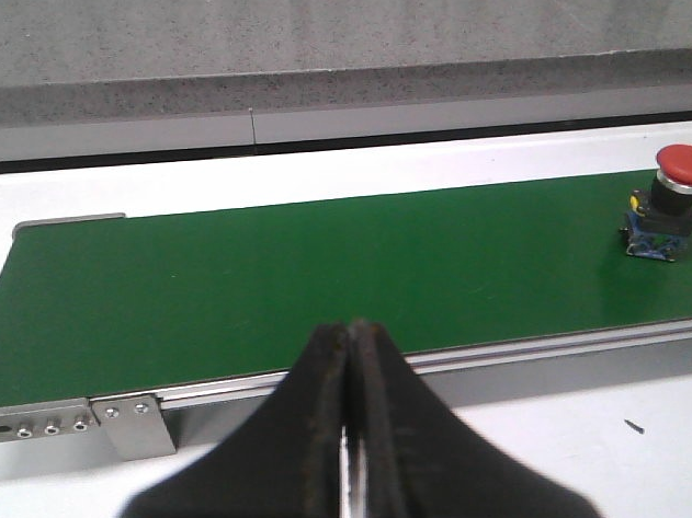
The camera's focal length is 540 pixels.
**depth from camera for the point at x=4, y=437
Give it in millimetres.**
It's roughly 298 mm from the lens.

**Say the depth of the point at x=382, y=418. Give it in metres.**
About 0.078 m.

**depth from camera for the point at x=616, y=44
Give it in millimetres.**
The camera is 560 mm from the point at x=616, y=44.

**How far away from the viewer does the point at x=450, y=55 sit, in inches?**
Somewhere near 21.2 in.

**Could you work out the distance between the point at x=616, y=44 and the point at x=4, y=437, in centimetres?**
It comes to 62.7 cm.

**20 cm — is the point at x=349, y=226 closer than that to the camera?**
no

